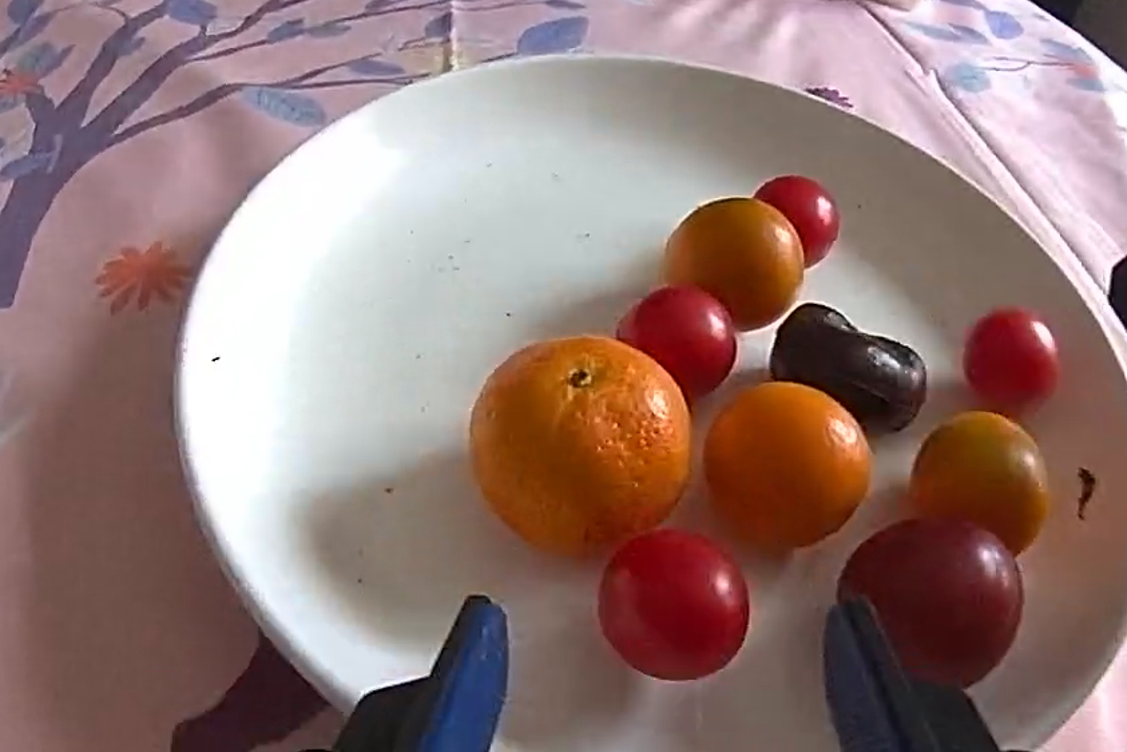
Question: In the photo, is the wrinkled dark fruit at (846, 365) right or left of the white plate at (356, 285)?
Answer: right

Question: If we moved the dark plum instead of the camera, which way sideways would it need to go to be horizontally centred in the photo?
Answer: left

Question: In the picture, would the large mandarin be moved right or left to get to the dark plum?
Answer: right

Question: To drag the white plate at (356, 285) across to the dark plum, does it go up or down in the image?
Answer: down

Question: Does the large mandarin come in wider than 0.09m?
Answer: no

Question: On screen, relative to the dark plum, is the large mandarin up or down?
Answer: up

